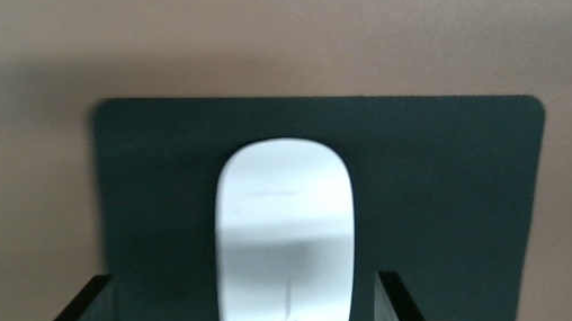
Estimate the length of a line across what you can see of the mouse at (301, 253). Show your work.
Actual span ≈ 6.0 cm
Edges: (215, 253), (354, 253)
Span in pixels = 354 - 215 = 139 px
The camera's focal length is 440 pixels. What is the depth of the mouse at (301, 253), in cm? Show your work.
Depth = focal length * actual span / span in pixels = 440 * 6.0 / 139 = 19.0 cm
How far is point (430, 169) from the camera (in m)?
0.21
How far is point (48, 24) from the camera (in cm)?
17.8
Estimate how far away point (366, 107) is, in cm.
19.7
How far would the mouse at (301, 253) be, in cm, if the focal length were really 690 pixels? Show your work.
Depth = focal length * actual span / span in pixels = 690 * 6.0 / 139 = 29.8 cm
